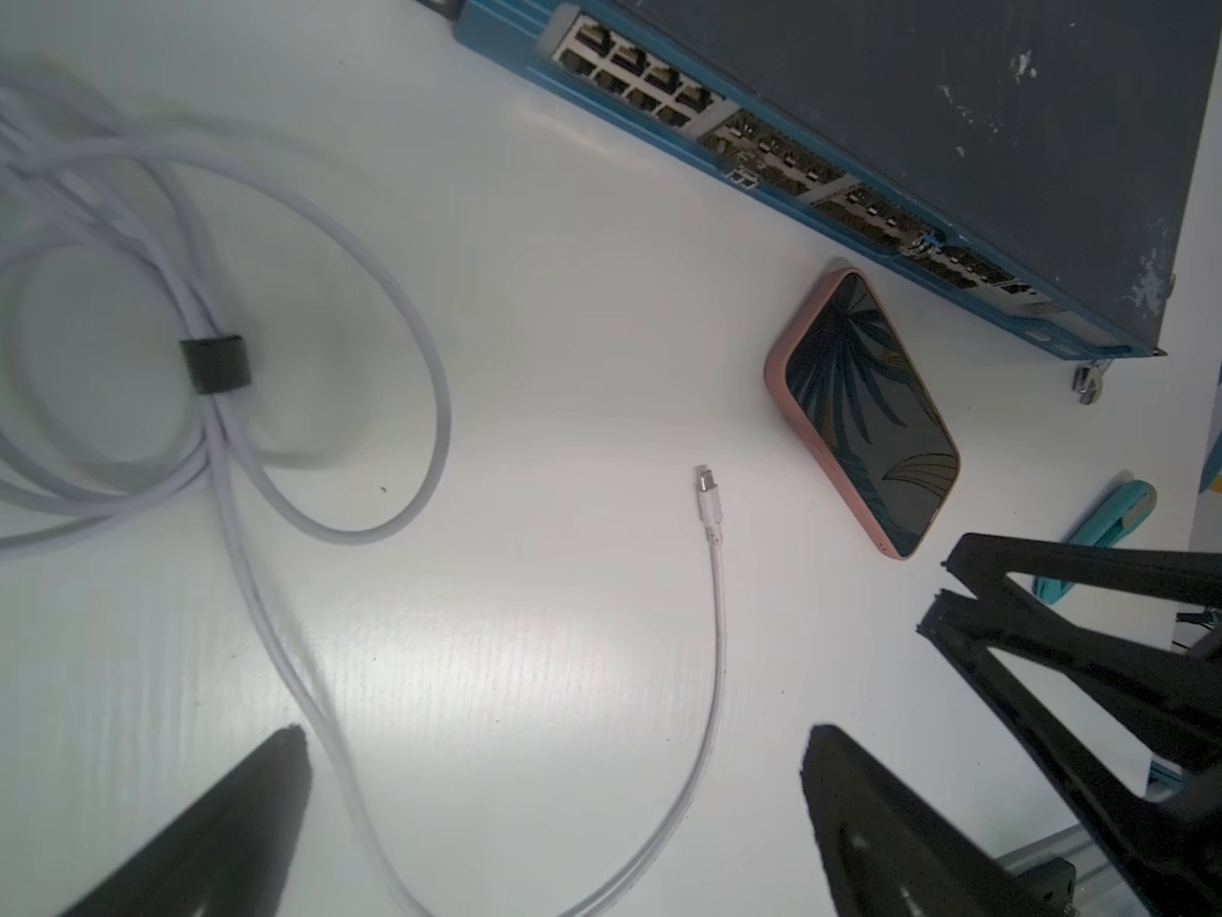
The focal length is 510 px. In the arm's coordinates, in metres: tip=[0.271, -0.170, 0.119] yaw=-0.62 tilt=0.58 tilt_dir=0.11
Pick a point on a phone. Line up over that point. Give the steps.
Phone: pixel (842, 380)
Spot straight below the gripper: (428, 576)
Offset right in the image: about 0.201 m
Offset up in the image: about 0.070 m
Image right, in the arm's axes = (cos(yaw), sin(yaw)) = (cos(-0.62), sin(-0.62)) = (0.814, -0.581)
Image up, in the arm's axes = (-sin(yaw), cos(yaw)) = (0.581, 0.814)
Move = offset right * image right + offset up * image up = 0.201 * (0.814, -0.581) + 0.070 * (0.581, 0.814) = (0.204, -0.060) m
New position = tip + move = (0.271, -0.170) + (0.204, -0.060) = (0.475, -0.230) m
Distance to move = sqrt(0.204^2 + (-0.060)^2) = 0.213 m
Already lined up (within 0.02 m)? 0.213 >= 0.02, so no
